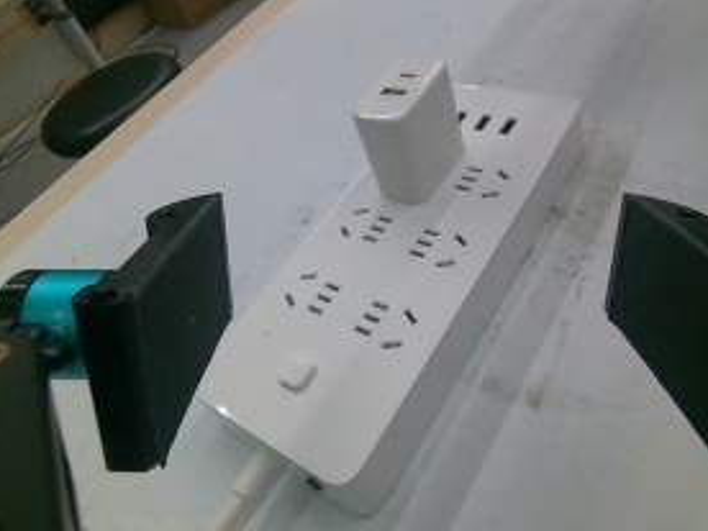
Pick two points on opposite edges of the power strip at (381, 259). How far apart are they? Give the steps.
True size ~ 8.9 cm
Endpoints: (322, 224), (488, 322)
Size in pixels = sqrt((488 - 322)**2 + (322 - 224)**2) = 193 px
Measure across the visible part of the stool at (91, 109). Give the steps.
True size ~ 29.4 cm
Endpoints: (47, 148), (156, 53)
Size in pixels = sqrt((156 - 47)**2 + (148 - 53)**2) = 145 px
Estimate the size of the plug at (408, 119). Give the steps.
True size ~ 5.8 cm
Endpoints: (392, 70), (432, 192)
Size in pixels = sqrt((432 - 392)**2 + (192 - 70)**2) = 128 px
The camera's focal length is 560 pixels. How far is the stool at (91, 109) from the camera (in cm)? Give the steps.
Depth = focal length * true size / size in pixels = 560 * 29.4 / 145 = 113.5 cm
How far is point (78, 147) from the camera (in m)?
1.057
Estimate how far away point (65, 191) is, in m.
0.438
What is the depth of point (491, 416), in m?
0.211
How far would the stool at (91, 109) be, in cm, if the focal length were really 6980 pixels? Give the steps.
Depth = focal length * true size / size in pixels = 6980 * 29.4 / 145 = 1415.3 cm
